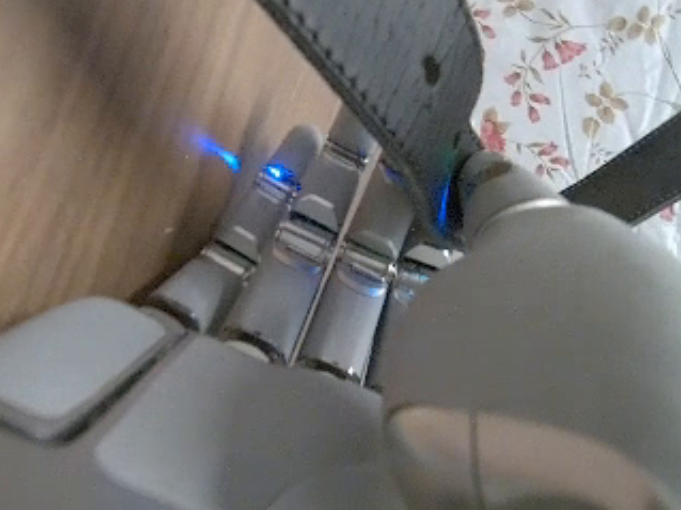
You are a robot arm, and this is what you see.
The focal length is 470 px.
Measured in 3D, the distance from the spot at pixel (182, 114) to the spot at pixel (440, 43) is 0.065 metres.
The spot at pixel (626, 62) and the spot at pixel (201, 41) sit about 0.646 metres from each other.
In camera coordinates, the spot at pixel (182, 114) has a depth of 0.119 metres.
